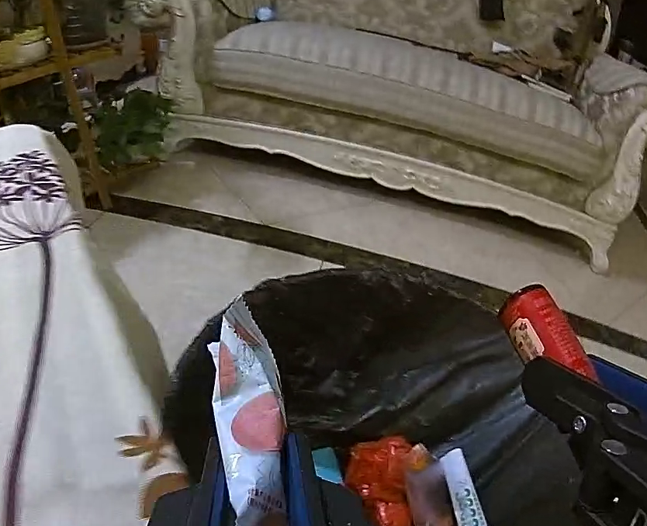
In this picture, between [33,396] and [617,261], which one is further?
[617,261]

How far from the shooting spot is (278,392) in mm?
118

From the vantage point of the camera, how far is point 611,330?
1.271m

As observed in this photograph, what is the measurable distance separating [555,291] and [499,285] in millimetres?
211

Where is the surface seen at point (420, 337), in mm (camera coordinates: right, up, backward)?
(76, -56, -362)

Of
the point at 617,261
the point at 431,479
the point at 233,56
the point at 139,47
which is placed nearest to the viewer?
the point at 431,479

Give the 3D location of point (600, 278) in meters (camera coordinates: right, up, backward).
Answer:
(0.984, -0.019, -1.486)

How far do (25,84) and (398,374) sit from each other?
120.9 centimetres

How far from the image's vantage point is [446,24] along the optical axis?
1711mm

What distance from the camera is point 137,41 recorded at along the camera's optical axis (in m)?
2.348

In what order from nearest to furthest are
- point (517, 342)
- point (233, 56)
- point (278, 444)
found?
point (278, 444), point (517, 342), point (233, 56)

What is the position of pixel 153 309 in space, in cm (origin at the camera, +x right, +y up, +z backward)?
(-38.9, -10.3, -104.0)

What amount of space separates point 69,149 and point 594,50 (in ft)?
6.274

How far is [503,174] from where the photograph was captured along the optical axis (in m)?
1.423

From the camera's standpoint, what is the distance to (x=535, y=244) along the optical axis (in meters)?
1.552

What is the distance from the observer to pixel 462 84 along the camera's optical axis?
131.1cm

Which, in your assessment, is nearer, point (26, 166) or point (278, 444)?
point (278, 444)

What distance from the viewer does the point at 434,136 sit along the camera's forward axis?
4.607ft

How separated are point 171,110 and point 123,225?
467mm

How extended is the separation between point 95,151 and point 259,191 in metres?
0.530

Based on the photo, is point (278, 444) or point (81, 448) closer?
point (278, 444)

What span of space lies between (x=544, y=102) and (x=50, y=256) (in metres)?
1.449

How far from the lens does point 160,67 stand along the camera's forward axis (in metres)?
1.446
